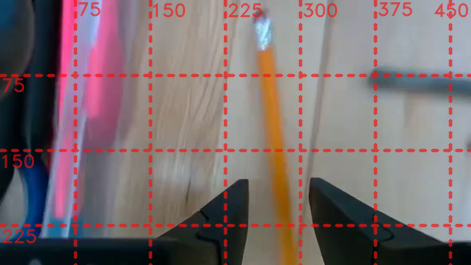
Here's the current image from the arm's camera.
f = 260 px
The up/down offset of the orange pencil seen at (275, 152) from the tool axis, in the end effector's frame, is 11mm up.
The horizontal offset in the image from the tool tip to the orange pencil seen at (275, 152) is 2mm left.
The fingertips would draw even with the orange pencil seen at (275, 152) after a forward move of 17mm.
